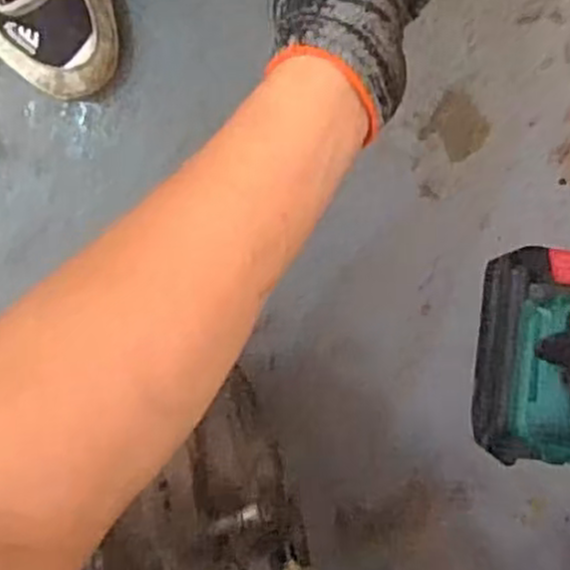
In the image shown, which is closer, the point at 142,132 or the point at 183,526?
the point at 183,526

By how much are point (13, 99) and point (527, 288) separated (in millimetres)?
422

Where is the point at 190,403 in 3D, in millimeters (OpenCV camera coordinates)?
(-39, 49, 342)

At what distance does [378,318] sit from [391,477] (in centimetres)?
12.9

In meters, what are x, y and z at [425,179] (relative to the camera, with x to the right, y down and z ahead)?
(0.112, -0.084, 0.620)

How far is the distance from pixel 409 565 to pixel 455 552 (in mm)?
39

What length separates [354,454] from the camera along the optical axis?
2.115ft

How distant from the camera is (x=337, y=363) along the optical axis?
0.637 m

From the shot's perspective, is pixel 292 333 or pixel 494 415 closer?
pixel 494 415

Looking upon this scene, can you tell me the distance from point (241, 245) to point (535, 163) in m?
0.356

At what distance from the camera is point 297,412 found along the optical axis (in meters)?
0.638

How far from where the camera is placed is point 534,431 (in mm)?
408

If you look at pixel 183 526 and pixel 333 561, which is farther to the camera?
pixel 333 561

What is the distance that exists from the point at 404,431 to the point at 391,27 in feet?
1.212

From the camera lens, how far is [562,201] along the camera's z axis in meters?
0.614

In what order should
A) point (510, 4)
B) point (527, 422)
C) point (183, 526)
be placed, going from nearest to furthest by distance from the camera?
point (527, 422), point (183, 526), point (510, 4)

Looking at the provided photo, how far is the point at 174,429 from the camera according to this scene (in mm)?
339

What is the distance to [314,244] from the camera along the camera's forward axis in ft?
2.052

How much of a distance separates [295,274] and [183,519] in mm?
212

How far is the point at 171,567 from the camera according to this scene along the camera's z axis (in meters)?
0.507

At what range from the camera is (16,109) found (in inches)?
24.57

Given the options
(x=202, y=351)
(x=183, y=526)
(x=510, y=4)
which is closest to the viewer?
(x=202, y=351)

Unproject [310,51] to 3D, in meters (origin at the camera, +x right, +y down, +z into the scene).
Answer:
(0.012, -0.108, 0.357)
